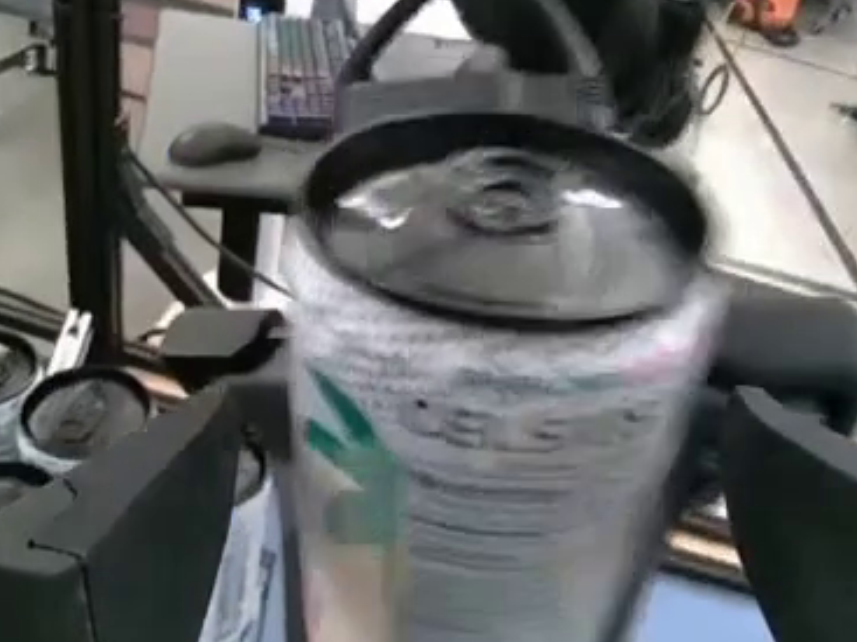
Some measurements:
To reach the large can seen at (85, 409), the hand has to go left.
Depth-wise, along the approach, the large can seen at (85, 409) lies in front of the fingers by 0.19 m.
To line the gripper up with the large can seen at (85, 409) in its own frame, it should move 0.15 m left and 0.10 m down.
